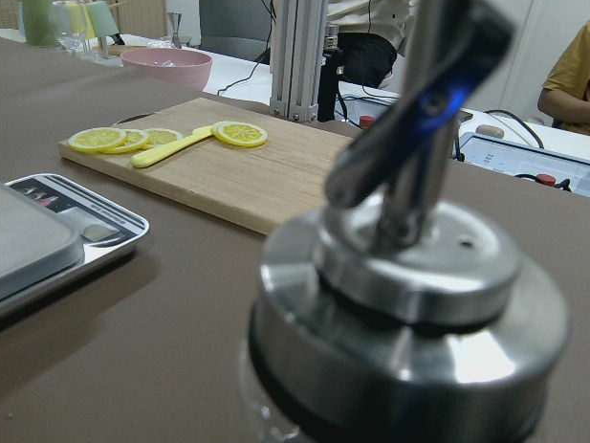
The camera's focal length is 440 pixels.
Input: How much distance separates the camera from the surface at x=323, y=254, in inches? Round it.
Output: Roughly 6in
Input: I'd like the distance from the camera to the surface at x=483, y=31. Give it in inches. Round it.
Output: Roughly 5in
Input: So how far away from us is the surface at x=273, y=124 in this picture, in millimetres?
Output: Roughly 580mm
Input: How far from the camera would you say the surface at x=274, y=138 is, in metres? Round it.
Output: Roughly 0.54m
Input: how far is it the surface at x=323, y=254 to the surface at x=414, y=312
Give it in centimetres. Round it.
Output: Roughly 4cm
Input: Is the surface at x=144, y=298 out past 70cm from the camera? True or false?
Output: False
